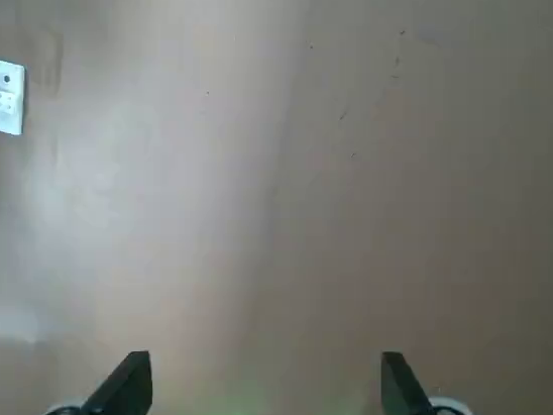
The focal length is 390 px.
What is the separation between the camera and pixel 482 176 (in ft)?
1.804

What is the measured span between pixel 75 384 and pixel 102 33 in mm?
578

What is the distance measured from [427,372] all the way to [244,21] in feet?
1.981

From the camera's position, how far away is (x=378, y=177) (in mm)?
564

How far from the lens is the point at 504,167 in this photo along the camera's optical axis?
21.44 inches

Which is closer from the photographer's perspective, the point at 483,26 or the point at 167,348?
the point at 483,26

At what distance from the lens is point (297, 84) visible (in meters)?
0.548

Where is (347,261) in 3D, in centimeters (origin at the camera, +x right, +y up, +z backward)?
(11.0, -8.2, -59.5)

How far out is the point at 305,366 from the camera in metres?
0.639

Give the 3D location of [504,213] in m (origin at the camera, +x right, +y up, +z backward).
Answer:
(0.334, -0.009, -0.558)

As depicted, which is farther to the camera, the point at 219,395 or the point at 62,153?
the point at 219,395

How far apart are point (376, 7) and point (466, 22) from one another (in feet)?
0.395

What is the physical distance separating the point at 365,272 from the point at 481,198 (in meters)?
0.201

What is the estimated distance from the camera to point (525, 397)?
0.616 meters

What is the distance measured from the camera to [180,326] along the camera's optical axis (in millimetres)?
643

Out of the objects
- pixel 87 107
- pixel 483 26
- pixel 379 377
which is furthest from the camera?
pixel 379 377

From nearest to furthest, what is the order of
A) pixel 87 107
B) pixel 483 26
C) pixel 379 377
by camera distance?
pixel 483 26 < pixel 87 107 < pixel 379 377

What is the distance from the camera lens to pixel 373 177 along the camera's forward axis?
0.565 metres

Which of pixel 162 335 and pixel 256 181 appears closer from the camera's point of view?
pixel 256 181

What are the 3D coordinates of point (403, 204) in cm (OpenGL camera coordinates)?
(18.7, 0.4, -56.9)

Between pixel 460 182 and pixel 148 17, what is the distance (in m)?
0.494

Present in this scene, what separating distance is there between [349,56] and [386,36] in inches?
2.15

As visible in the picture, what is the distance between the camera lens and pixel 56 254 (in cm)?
63.5
